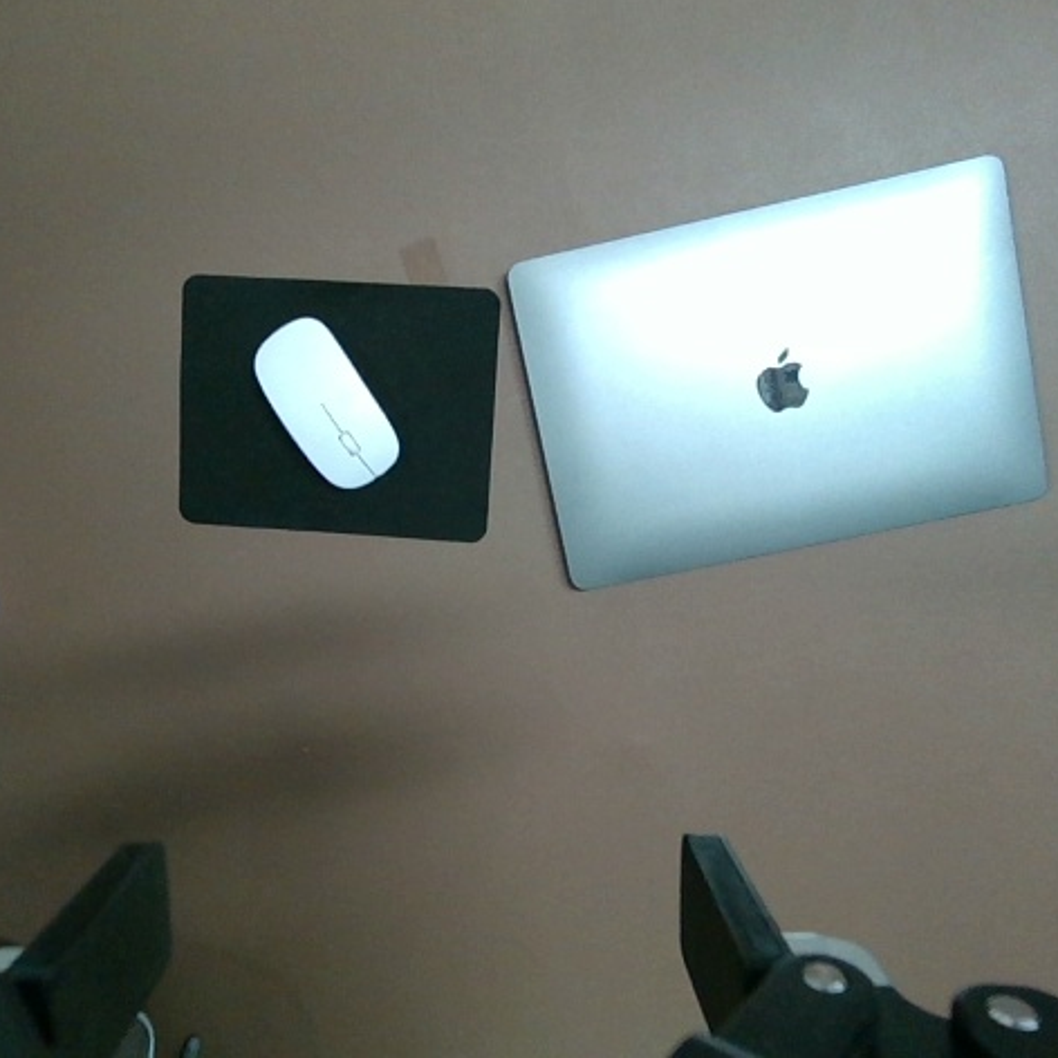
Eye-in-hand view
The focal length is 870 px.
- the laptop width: 20.8 centimetres
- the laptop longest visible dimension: 30.1 centimetres
